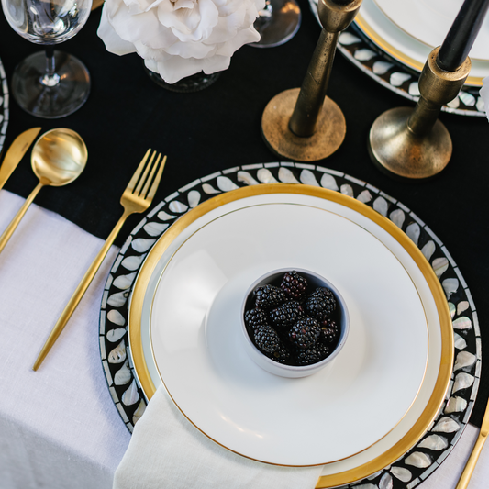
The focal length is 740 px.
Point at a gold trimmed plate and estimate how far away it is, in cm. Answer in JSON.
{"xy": [407, 259], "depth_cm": 62.3}
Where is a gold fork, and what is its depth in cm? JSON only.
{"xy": [129, 205], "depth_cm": 67.0}
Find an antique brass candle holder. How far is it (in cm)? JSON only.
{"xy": [418, 127], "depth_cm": 67.8}
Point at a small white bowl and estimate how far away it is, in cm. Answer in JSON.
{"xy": [293, 368], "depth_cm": 55.3}
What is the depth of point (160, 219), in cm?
65.1
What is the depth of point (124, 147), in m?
0.704
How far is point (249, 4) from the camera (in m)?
0.562
